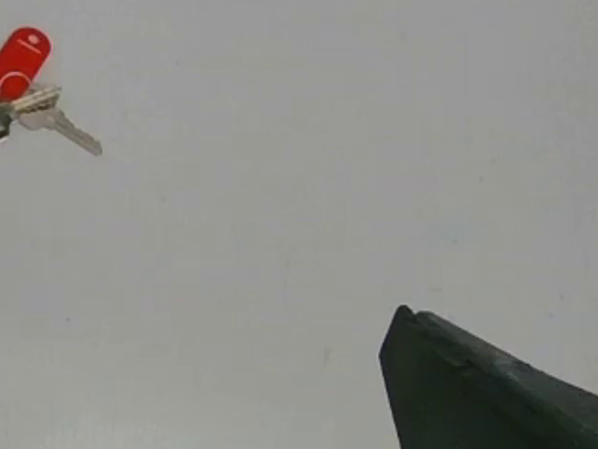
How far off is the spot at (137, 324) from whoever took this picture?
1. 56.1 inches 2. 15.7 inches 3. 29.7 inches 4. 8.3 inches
2. 15.7 inches

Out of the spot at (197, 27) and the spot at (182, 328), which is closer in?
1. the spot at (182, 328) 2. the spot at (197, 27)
1. the spot at (182, 328)

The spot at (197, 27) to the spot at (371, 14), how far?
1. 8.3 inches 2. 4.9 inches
2. 4.9 inches

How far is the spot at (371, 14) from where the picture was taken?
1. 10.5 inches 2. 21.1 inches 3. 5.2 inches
2. 21.1 inches

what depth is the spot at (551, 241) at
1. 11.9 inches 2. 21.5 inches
2. 21.5 inches

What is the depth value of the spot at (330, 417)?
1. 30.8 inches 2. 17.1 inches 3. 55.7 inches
2. 17.1 inches

